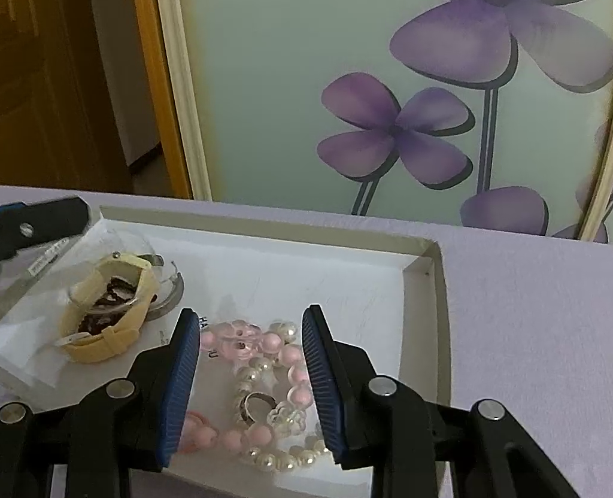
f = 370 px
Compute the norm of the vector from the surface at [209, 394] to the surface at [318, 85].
0.499 m
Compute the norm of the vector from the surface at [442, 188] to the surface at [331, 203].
0.205 m
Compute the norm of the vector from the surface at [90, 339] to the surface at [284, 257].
0.141 m
